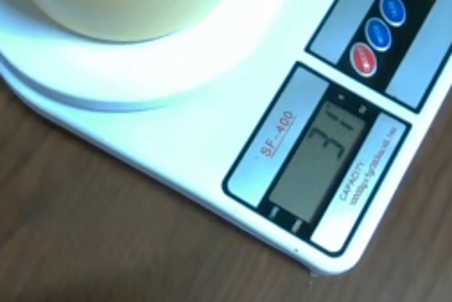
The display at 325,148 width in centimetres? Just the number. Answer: 1.9
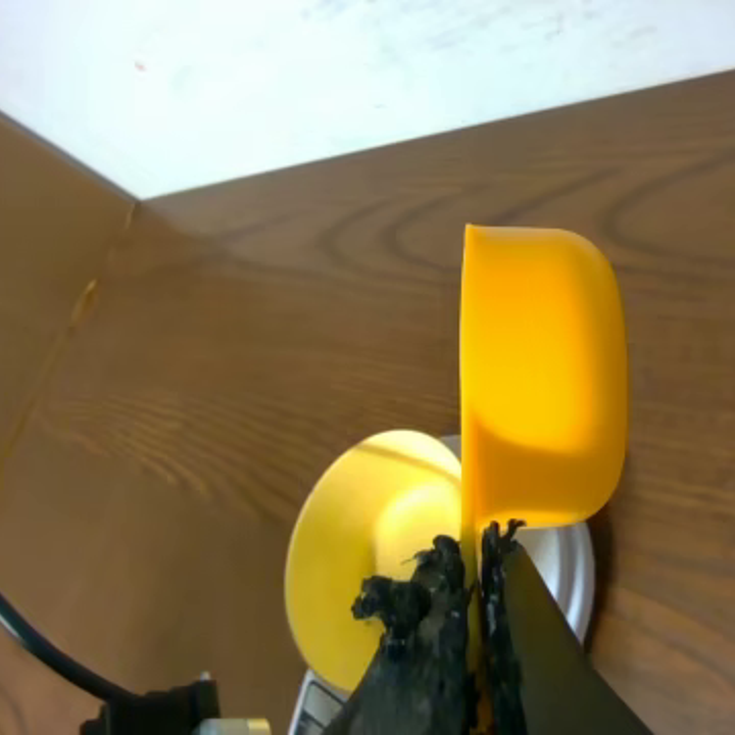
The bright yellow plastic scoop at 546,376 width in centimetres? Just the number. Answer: 2.6
